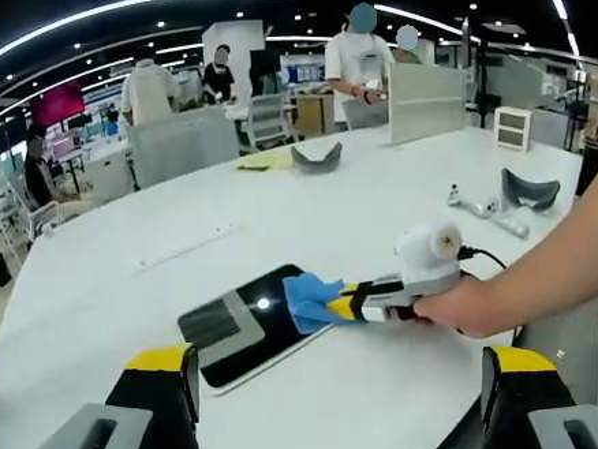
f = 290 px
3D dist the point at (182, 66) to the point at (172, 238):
6.9 m
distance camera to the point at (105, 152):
2.4 m
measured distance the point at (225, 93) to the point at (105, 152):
2.0 m
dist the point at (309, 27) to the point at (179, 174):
5.7 m
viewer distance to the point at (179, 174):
1.2 m
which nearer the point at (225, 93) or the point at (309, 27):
the point at (225, 93)
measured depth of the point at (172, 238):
0.7 m
